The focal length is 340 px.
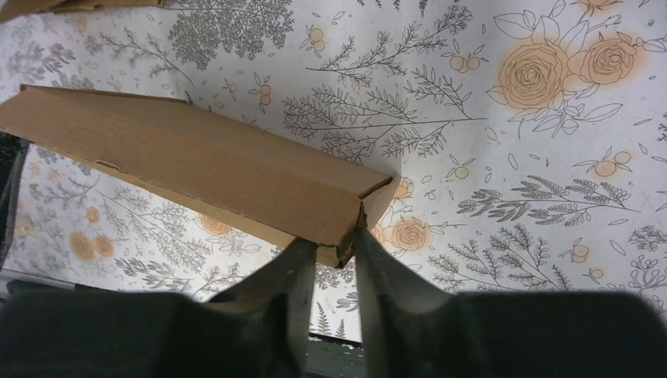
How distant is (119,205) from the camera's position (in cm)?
37.5

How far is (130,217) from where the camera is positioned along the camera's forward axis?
374 mm

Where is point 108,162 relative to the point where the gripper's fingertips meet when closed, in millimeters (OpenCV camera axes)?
(-111, -33, 15)

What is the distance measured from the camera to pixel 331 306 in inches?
12.62

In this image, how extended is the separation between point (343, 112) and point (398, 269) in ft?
0.631

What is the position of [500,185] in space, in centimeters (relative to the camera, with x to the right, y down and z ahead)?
(11.8, -0.5, 24.5)

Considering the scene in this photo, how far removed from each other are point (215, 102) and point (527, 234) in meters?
0.275

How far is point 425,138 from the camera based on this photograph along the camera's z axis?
25.3 centimetres

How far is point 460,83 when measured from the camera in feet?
0.772

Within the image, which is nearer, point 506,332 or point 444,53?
point 506,332

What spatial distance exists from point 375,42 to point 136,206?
30.1 centimetres

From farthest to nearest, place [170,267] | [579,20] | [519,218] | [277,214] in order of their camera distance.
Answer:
[170,267]
[519,218]
[579,20]
[277,214]

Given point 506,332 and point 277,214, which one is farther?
point 277,214

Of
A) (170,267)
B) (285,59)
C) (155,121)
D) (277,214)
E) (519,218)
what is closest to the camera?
(277,214)

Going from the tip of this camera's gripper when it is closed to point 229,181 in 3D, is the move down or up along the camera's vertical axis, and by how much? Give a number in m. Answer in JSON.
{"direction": "up", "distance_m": 0.023}

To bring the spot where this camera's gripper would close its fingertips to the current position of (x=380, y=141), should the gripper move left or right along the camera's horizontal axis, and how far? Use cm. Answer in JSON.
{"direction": "right", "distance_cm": 3.5}

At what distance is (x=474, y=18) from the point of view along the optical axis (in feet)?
0.729

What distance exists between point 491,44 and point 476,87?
0.028 meters

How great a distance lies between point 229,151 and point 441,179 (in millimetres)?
161

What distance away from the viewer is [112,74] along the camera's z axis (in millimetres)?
328

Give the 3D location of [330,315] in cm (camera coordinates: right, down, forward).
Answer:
(-0.6, 11.6, 32.3)

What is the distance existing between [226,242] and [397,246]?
0.558 feet

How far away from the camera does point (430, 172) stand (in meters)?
0.258

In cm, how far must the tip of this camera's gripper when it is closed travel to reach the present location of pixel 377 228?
14.0

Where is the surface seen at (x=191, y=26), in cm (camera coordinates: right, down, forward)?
(-12.4, -14.2, 28.8)

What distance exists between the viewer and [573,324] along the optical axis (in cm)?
3.1

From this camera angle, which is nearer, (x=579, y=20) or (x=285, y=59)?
(x=579, y=20)
